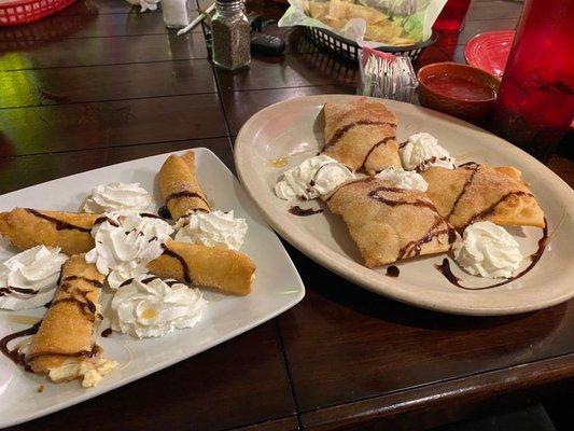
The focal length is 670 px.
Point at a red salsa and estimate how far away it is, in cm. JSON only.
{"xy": [459, 87], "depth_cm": 76.6}
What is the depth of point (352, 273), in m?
0.527
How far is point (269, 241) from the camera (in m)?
0.557
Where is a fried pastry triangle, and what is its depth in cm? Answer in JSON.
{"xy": [390, 221], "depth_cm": 57.6}
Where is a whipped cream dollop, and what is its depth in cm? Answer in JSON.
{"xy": [155, 307], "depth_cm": 50.1}
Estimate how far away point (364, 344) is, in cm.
51.8
